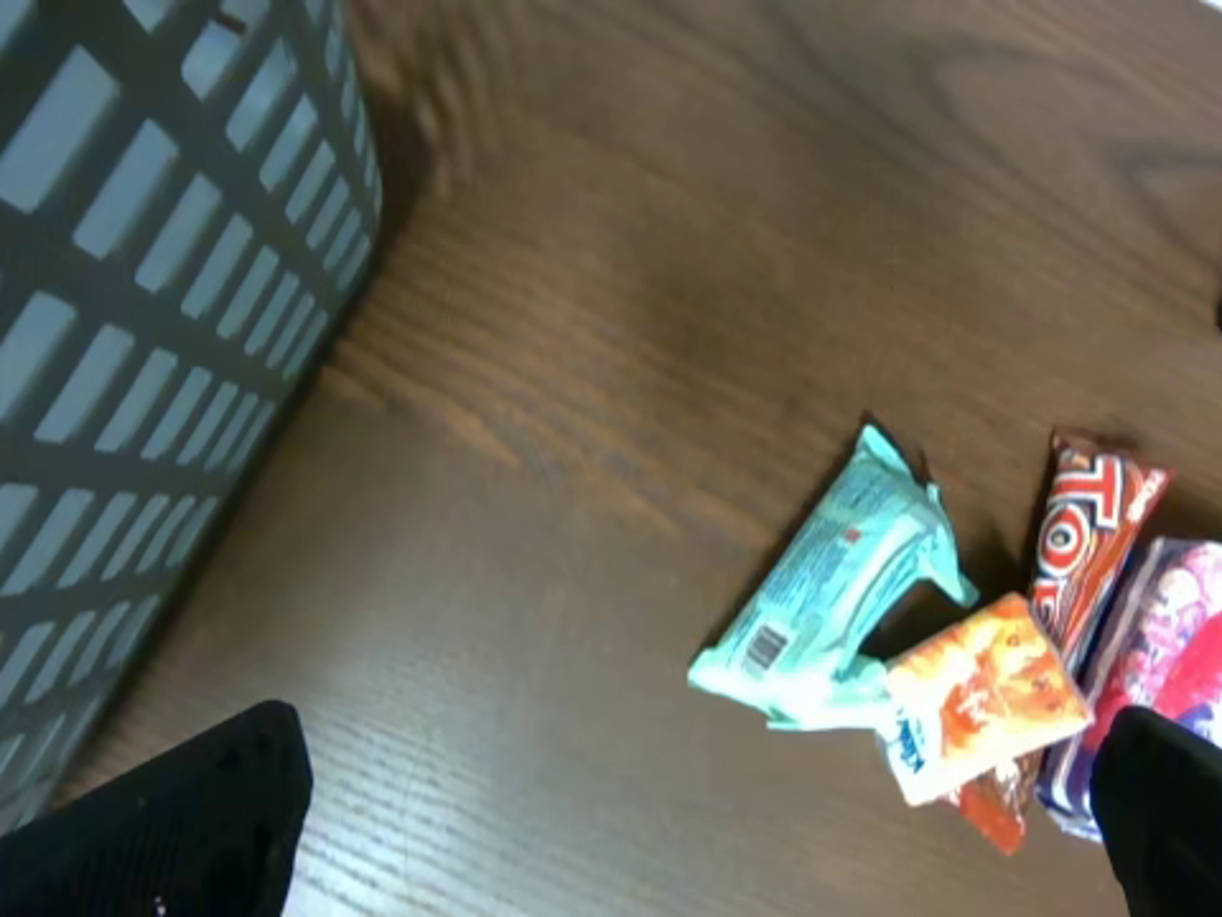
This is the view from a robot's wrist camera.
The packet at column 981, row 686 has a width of 4.8 centimetres.
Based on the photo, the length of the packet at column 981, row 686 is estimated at 7.2 centimetres.
